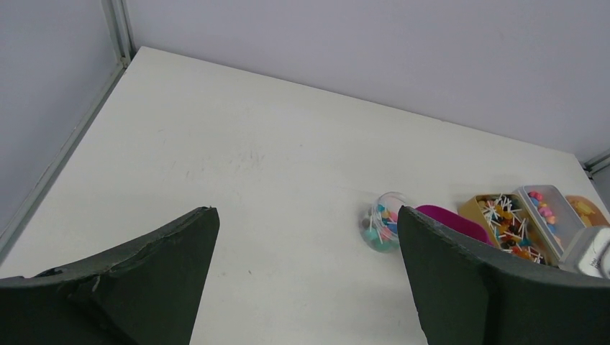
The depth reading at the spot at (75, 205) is 42.9 centimetres.
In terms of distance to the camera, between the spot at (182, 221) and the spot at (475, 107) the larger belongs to the spot at (475, 107).
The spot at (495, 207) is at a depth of 59.8 centimetres.
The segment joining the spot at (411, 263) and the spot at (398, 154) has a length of 54.9 centimetres.
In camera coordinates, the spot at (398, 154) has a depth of 65.1 centimetres.
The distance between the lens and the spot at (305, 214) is 51.3 centimetres.
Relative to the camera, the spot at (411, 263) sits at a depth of 12.8 centimetres.
